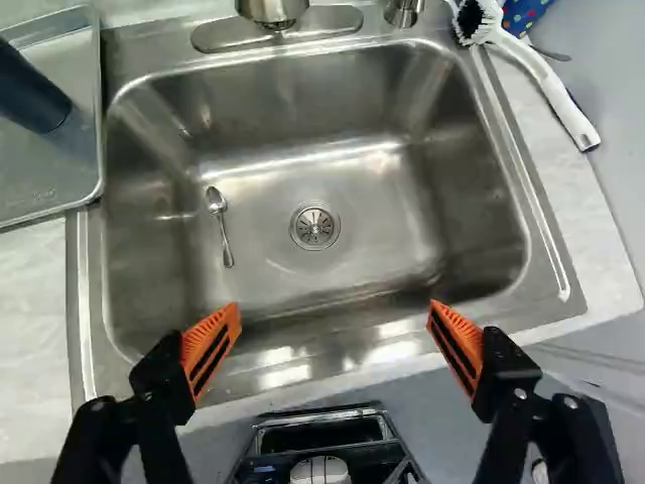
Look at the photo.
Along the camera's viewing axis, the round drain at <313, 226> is 53.4 centimeters out.
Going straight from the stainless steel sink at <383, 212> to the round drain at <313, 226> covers 15.8 centimeters.
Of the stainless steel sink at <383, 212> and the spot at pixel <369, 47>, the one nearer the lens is the spot at pixel <369, 47>.
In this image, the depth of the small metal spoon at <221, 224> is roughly 51.7 centimeters.
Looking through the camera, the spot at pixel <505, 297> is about 30.5 centimeters away.
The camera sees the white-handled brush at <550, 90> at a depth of 34.9 centimeters.
